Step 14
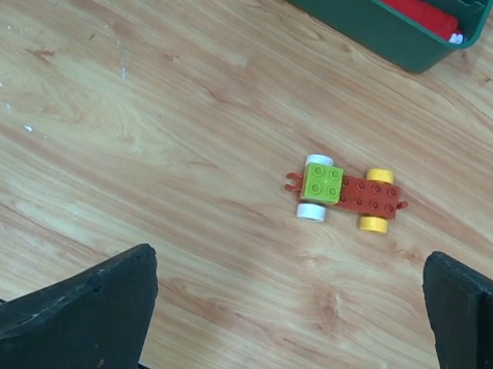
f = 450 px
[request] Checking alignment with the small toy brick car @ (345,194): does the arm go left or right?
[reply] right
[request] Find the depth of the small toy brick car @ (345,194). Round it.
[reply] 16 in
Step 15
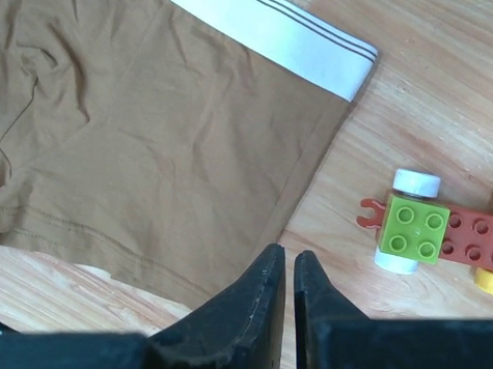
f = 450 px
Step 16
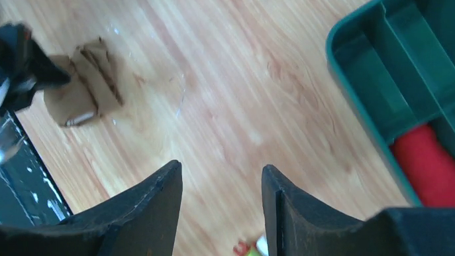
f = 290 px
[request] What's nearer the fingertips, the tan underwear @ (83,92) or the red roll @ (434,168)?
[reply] the red roll
